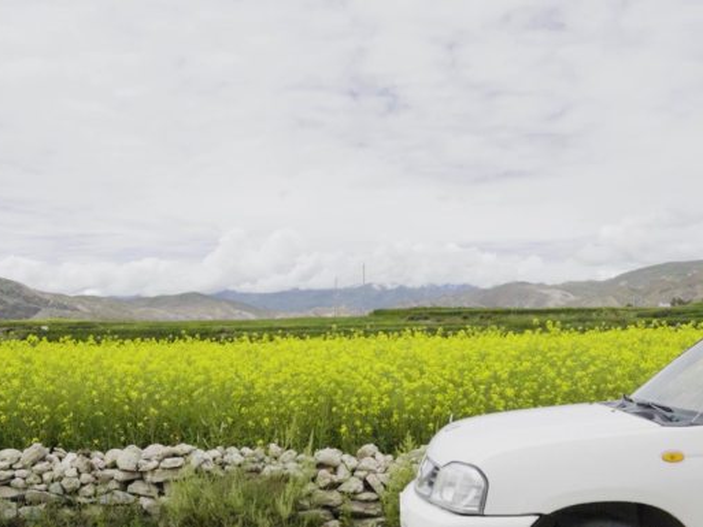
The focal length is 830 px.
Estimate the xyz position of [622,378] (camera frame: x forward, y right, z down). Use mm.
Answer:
(9967, 3291, 1397)

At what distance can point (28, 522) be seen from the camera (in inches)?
300

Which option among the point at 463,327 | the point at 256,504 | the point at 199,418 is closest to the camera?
the point at 256,504

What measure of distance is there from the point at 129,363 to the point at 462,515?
8.09 metres

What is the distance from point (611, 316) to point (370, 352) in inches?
1212

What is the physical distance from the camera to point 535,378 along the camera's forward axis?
32.2 feet

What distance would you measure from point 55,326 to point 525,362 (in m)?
39.3

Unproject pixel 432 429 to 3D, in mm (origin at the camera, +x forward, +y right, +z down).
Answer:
(8771, 861, 1766)

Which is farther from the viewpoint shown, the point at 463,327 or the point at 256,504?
the point at 463,327

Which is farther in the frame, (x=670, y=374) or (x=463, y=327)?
(x=463, y=327)

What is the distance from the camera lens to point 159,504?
7518 mm

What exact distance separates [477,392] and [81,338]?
1284 inches

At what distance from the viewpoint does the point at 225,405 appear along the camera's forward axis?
8.95 m

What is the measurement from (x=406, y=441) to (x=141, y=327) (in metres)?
38.2

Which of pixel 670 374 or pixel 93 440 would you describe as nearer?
pixel 670 374

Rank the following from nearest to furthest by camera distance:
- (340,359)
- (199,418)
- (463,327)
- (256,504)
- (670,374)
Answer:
(670,374) < (256,504) < (199,418) < (340,359) < (463,327)

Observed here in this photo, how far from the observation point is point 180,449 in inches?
306

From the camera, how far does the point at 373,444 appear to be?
837 centimetres

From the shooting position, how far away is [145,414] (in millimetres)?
9170

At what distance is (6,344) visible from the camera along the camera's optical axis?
15.5m

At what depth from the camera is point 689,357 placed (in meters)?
5.39

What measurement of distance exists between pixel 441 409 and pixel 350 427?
3.29ft

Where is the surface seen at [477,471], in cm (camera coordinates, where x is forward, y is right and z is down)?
(441, 68, 112)
